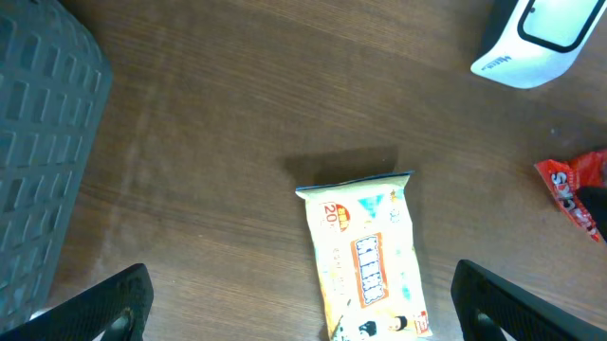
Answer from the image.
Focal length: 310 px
Turned a quarter turn clockwise, would the packet at (358, 219) sit above the white scanner in the picture? yes
Sweeping your eyes across the image from right to left, which do you reach first, the packet at (358, 219) or the white scanner? the white scanner
If the photo were rotated 90 degrees clockwise, which would be further left: the white scanner or the packet at (358, 219)? the packet
